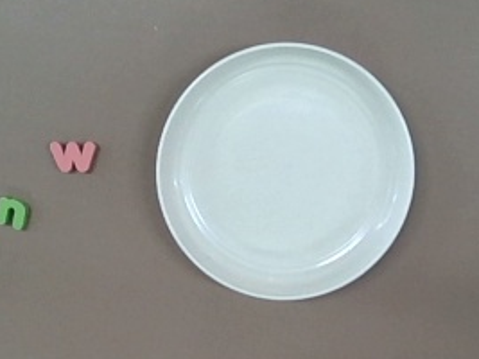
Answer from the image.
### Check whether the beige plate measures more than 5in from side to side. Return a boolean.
true

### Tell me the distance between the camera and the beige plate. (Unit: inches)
That's 21.8in.

